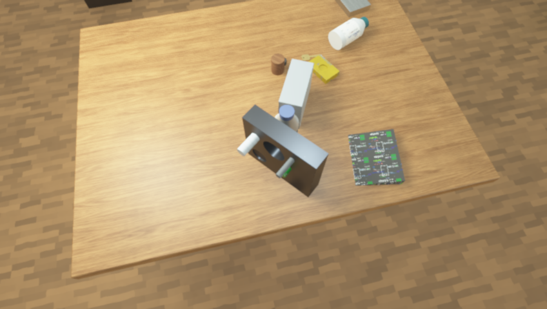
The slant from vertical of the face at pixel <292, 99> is 90 deg.
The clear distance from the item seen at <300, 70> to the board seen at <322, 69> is 4 centimetres.
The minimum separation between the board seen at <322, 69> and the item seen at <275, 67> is 6 centimetres.
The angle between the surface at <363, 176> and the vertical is 78 deg.
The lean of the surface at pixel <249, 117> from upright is 89 deg.
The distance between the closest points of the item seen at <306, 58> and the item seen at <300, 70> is 8 centimetres.
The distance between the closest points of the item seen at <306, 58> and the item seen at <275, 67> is 6 centimetres.
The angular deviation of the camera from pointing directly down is 26 deg.
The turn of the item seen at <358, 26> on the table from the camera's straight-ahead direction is 53 deg.
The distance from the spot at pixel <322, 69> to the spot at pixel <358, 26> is 15 centimetres.
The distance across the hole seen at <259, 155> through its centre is 4 centimetres.
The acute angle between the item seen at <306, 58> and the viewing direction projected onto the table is 80 deg.
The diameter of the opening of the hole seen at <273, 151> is 5 centimetres.
